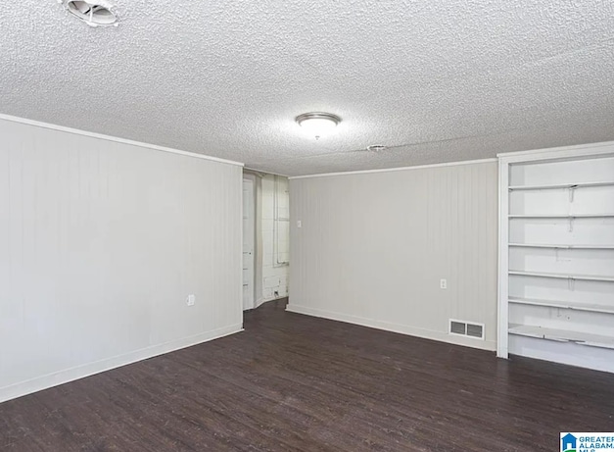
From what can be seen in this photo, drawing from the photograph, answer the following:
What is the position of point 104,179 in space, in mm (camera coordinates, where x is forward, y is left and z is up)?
(3547, 2014, 458)

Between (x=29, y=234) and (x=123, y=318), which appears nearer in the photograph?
(x=29, y=234)

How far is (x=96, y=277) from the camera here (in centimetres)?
348

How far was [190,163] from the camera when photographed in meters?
4.33

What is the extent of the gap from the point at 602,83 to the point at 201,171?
12.7 feet

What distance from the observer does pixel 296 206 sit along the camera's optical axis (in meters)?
6.17

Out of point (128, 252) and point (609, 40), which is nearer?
point (609, 40)

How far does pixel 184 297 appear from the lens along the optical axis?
4.28m

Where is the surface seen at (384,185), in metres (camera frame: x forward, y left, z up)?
(5.19, -1.12, 0.58)

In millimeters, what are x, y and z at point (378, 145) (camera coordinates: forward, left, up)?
(3747, -747, 841)

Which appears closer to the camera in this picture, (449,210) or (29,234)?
(29,234)

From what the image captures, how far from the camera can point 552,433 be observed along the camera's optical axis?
2.54 m

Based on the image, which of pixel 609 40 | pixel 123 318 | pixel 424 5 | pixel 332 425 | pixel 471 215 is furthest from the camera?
pixel 471 215

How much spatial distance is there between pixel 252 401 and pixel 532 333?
3.06 metres

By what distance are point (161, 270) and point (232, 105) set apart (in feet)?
7.58

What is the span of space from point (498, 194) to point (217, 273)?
11.6 ft

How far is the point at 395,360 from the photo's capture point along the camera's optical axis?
3954 millimetres

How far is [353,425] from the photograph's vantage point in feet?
8.68

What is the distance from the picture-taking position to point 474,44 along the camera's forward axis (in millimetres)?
1668

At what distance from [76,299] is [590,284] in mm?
5208

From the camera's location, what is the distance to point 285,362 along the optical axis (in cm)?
386

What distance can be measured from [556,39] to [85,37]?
214 centimetres

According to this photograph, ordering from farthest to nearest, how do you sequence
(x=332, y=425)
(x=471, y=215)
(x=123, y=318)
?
(x=471, y=215)
(x=123, y=318)
(x=332, y=425)
